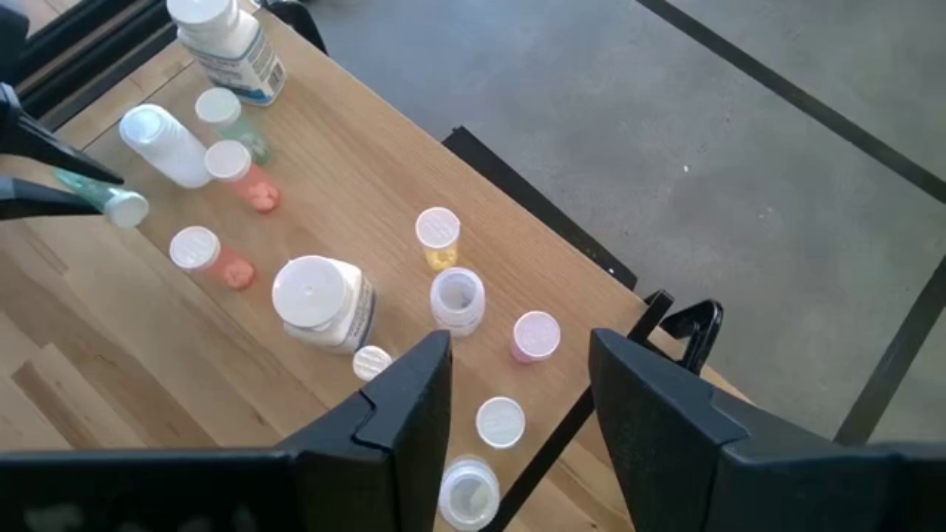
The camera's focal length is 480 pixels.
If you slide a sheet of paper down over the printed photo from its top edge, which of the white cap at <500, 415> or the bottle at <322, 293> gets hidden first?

the bottle

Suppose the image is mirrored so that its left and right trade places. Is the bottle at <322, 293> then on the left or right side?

right

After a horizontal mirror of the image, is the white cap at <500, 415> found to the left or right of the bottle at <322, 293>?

left

